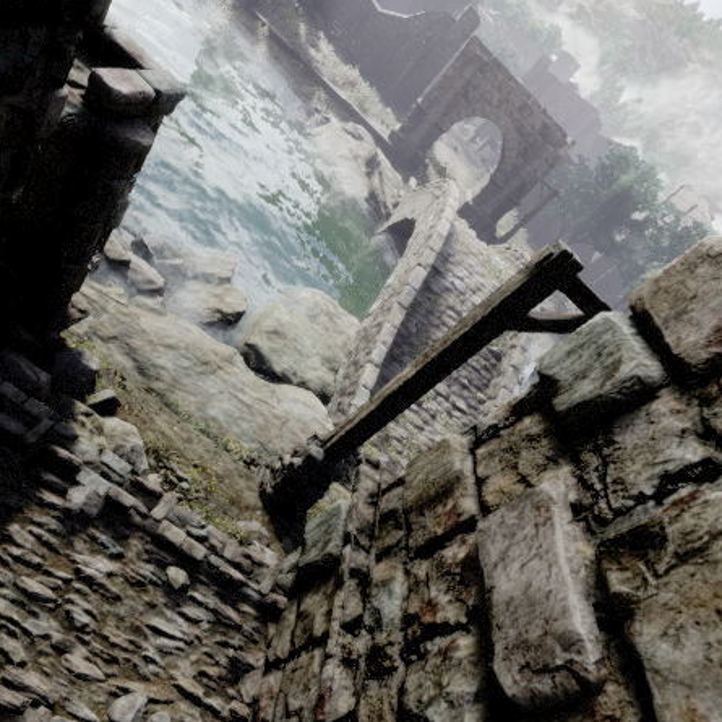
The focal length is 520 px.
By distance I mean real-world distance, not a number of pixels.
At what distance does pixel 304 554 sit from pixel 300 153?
74.2 feet

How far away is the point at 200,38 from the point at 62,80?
940 inches

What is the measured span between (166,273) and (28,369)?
6479 millimetres

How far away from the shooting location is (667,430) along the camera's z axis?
2.50 metres

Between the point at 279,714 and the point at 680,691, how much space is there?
8.51 ft

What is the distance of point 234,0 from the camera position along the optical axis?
2681 cm

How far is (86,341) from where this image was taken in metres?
7.27

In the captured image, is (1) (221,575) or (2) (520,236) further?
(2) (520,236)

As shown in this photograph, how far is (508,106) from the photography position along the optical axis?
28.5 meters

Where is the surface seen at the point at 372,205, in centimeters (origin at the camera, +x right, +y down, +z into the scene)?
(33, -689, 2412)

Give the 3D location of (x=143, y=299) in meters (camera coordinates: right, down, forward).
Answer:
(-4.07, -1.12, 9.36)

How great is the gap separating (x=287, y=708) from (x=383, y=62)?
136 ft

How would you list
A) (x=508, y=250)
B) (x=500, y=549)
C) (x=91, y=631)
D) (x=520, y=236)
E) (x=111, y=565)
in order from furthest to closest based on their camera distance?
(x=520, y=236) > (x=508, y=250) > (x=111, y=565) > (x=91, y=631) > (x=500, y=549)

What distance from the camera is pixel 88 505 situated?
3.62 m

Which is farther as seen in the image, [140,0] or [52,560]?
[140,0]

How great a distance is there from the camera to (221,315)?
34.5 feet

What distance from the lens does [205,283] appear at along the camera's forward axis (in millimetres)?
11337

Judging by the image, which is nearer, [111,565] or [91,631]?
[91,631]

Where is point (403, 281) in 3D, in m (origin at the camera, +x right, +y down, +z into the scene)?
(1.03, -2.08, 14.40)

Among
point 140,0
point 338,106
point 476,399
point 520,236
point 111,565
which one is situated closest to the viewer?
point 111,565

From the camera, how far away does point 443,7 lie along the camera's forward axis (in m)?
62.0

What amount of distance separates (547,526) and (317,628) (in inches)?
77.9

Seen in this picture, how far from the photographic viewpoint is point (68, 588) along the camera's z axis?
3.30 meters
